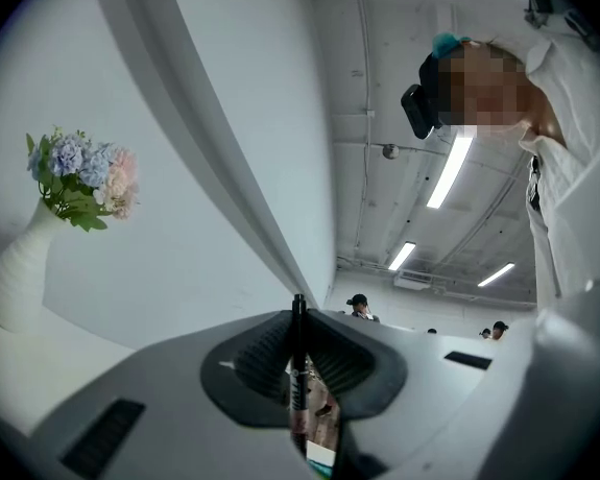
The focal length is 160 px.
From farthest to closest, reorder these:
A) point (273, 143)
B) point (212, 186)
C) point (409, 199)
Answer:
point (409, 199)
point (273, 143)
point (212, 186)

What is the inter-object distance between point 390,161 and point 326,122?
3.574ft

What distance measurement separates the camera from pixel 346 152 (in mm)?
1881

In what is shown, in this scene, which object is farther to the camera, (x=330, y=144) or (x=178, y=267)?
(x=330, y=144)

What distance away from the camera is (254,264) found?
1.02 m

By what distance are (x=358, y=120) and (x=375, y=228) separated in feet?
6.96

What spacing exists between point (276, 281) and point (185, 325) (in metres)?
0.86

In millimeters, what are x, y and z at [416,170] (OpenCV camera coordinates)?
(1640, -961, 1822)

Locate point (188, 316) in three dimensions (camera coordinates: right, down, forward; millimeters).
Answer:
(-502, 351, 586)

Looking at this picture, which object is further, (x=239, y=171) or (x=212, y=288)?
(x=212, y=288)

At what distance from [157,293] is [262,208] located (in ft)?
2.03

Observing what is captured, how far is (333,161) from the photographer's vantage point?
195.2 cm

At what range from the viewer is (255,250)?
3.292 feet

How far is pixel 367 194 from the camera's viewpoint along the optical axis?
249.5 cm

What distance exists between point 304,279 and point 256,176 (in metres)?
1.27

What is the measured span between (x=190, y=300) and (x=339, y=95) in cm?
214.8

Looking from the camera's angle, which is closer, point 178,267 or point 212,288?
point 178,267

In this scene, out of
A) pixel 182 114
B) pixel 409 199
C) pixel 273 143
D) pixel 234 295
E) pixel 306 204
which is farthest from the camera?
pixel 409 199

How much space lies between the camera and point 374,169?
2.08 meters

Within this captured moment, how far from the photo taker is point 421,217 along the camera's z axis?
2.49 meters

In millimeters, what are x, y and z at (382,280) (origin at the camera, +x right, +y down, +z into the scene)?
(2434, 1194, 4328)

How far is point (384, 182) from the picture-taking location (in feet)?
7.16

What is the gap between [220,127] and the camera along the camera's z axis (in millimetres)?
461
